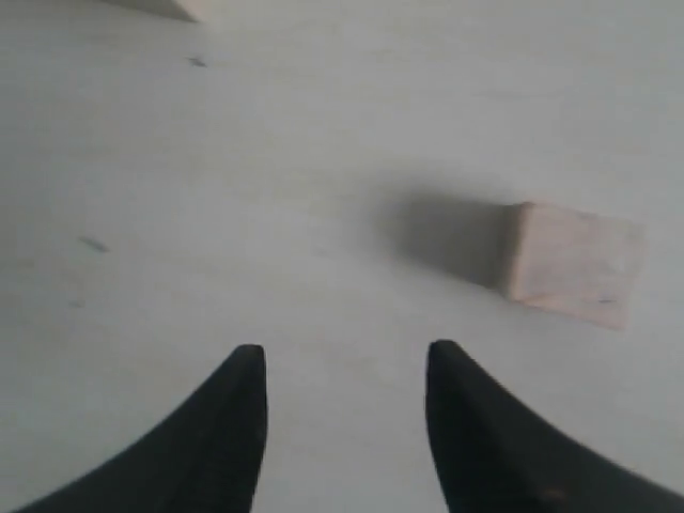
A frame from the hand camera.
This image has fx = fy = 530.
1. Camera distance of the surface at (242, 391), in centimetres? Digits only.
9.6
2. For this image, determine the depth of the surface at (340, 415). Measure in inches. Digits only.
9.8
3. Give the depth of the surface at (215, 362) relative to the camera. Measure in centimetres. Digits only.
25.8
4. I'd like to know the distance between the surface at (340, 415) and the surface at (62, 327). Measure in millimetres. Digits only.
149
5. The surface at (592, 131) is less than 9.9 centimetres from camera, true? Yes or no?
no
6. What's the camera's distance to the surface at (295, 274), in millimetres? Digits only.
250
